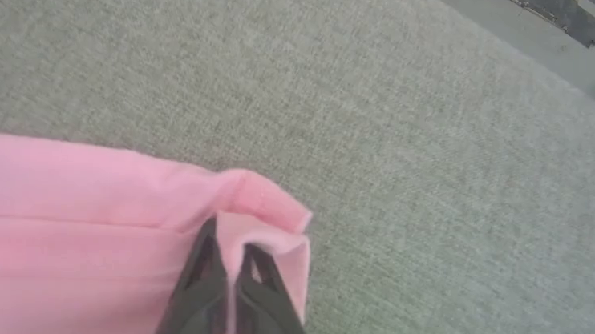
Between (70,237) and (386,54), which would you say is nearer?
(70,237)

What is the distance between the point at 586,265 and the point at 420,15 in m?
0.09

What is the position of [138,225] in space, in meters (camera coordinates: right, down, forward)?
(-0.039, 0.014, 0.092)

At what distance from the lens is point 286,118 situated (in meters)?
0.11

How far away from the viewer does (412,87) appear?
0.416ft

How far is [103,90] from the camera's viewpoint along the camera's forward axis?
0.10m

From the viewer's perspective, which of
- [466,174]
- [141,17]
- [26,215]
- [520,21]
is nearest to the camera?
[26,215]

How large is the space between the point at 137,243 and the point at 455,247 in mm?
86

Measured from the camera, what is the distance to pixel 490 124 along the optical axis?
13.3cm

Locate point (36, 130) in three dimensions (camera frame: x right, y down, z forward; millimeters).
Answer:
(-65, -10, 89)

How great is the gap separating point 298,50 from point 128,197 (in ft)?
0.21

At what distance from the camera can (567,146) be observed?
0.14 m

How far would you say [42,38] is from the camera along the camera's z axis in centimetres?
9.5

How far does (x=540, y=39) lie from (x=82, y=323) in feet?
2.27

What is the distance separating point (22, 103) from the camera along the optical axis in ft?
0.29

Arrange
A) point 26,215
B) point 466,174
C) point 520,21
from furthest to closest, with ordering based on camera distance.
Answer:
point 520,21
point 466,174
point 26,215

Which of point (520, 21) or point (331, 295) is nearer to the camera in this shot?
point (331, 295)

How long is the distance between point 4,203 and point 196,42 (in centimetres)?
6.5

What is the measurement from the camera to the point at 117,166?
0.299ft

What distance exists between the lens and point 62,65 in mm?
95

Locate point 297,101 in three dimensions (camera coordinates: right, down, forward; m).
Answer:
(0.000, -0.018, 0.113)

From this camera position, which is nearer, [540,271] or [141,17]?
[141,17]

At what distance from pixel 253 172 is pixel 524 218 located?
80 mm
